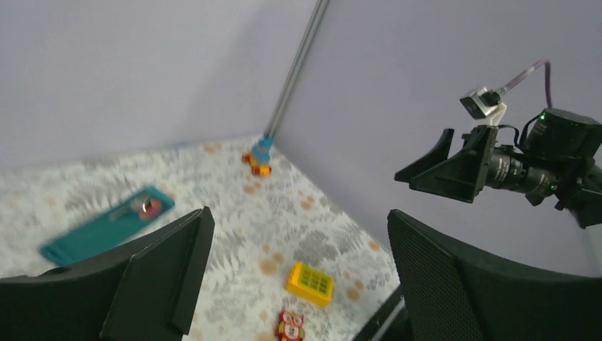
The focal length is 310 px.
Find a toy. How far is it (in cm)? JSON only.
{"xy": [310, 284], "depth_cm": 68.0}
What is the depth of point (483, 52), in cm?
73.6
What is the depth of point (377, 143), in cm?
95.5
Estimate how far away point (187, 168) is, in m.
0.86
